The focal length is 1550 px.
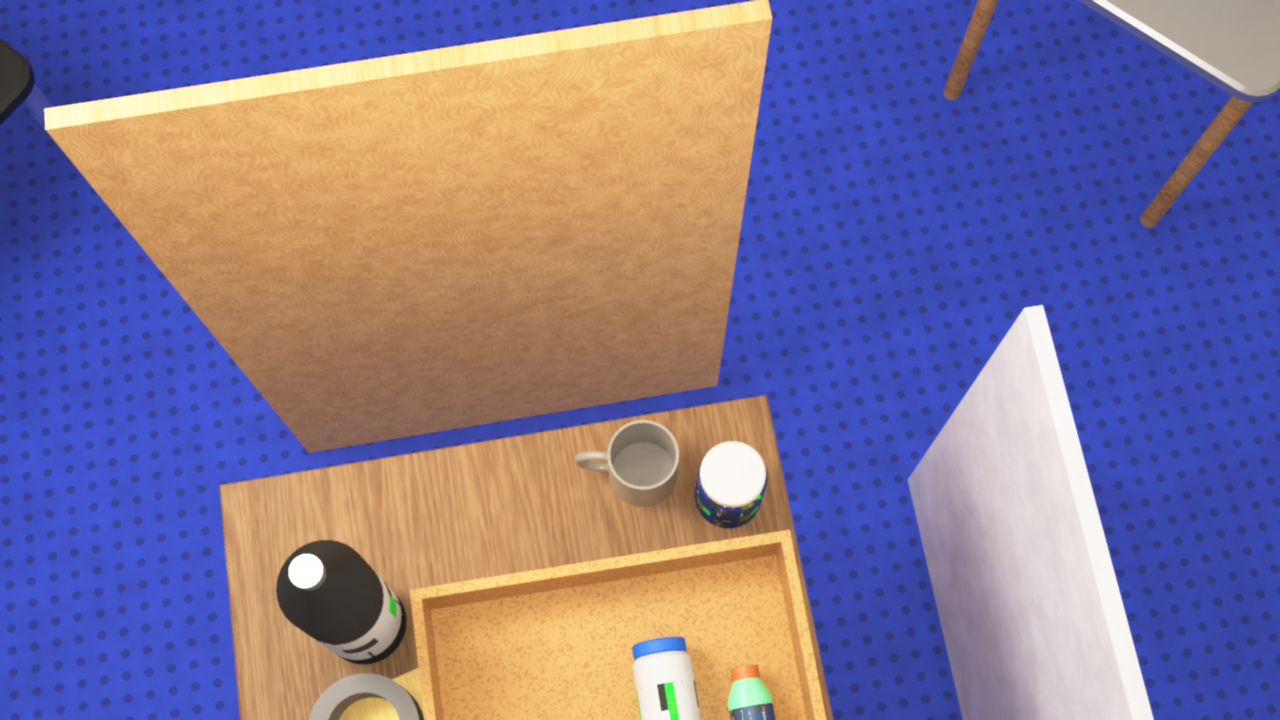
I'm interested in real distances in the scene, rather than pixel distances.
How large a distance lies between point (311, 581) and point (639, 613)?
1.386 ft

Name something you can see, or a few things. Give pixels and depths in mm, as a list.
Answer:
- jar (730, 484): 1601 mm

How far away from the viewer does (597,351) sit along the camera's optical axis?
7.078 ft

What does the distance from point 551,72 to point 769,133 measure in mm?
1198

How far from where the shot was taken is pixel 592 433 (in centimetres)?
173.3

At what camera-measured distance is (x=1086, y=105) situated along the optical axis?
100.89 inches

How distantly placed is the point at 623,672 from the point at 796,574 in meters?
0.21

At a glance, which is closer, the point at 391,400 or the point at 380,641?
the point at 380,641

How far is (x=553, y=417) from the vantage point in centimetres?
239.9

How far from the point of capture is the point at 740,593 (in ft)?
5.49

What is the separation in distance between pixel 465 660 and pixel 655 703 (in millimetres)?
216

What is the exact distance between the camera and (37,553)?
7.663ft

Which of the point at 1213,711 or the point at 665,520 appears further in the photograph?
the point at 1213,711

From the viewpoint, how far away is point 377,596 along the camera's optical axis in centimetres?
148.7

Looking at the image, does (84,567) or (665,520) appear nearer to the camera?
(665,520)

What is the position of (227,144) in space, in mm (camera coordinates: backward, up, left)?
(-1417, 197, 377)

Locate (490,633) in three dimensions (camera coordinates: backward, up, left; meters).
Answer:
(-1.662, -0.293, 0.160)

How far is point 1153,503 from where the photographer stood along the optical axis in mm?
2354
